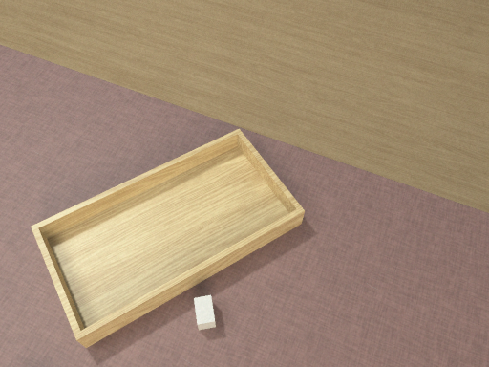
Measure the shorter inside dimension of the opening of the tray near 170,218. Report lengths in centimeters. Approx. 15.6 cm
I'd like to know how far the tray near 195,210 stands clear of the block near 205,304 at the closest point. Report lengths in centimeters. Approx. 2.3 cm
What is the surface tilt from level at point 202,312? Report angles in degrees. Approx. 0°
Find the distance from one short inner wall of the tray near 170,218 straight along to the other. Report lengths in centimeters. Approx. 30.8 cm
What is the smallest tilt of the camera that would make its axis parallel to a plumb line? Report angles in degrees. Approx. 33°
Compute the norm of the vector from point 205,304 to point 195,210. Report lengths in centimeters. Approx. 14.5 cm
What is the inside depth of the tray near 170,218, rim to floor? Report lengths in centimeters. Approx. 3.0 cm
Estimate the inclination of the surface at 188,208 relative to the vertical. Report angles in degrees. Approx. 90°
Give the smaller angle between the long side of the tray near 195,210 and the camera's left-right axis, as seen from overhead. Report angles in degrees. Approx. 32°
